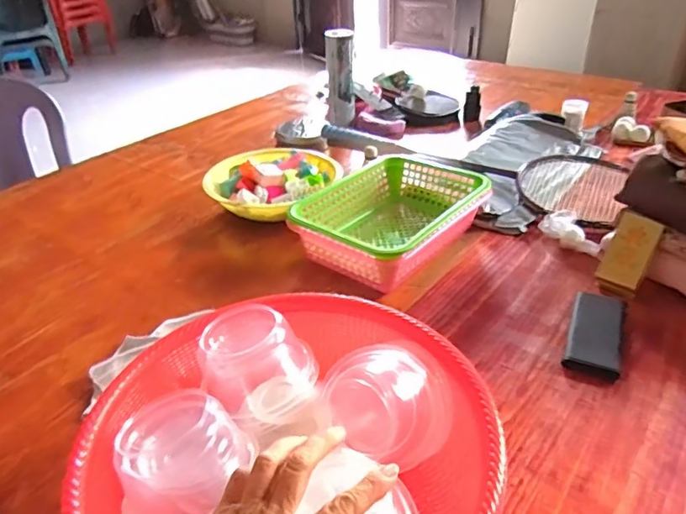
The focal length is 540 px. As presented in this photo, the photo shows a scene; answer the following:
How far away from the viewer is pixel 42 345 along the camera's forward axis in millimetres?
723

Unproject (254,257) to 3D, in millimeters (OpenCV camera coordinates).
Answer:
(-148, 1, 896)

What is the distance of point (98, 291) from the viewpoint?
820mm

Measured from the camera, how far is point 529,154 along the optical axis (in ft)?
3.675

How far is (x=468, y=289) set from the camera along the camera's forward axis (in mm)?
794

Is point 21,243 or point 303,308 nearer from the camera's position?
point 303,308

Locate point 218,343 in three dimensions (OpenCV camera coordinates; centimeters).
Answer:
(-12.3, 8.6, 53.0)

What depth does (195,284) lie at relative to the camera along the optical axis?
83.3cm

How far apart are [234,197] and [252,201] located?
0.038 meters

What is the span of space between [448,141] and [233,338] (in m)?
0.929

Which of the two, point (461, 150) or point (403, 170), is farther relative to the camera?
point (461, 150)

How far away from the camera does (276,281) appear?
0.834 meters

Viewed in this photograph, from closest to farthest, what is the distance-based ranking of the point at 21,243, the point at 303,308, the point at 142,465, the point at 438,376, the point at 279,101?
the point at 142,465
the point at 438,376
the point at 303,308
the point at 21,243
the point at 279,101

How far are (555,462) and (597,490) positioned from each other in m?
0.044

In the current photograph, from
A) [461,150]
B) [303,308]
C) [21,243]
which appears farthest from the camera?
[461,150]

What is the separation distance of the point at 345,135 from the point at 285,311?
64.5cm

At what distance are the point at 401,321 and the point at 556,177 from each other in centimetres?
62.2

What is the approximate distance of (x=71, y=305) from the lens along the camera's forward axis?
0.797 metres

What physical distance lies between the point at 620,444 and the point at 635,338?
16.5 centimetres

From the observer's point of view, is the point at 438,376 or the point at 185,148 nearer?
the point at 438,376

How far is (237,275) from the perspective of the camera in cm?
85.6

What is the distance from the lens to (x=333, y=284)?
2.651 ft

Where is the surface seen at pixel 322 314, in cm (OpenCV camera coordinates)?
(-2.2, 6.2, 58.0)
